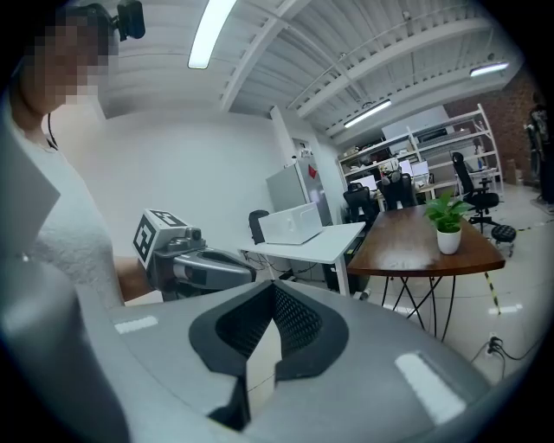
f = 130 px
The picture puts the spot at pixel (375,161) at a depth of 2.71 m.
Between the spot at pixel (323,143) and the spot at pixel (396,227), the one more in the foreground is the spot at pixel (396,227).
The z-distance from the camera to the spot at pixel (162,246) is 0.14 m.
